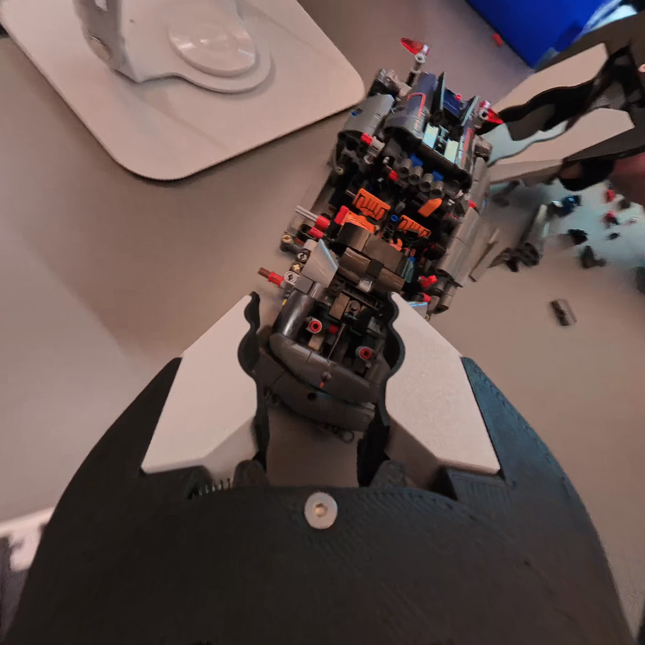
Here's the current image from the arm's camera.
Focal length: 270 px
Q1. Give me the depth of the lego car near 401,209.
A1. 182 millimeters.

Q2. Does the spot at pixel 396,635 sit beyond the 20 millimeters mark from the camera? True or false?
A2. True.

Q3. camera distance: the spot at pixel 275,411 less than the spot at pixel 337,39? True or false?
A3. True.

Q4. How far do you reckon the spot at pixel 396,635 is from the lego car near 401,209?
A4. 193 millimeters.

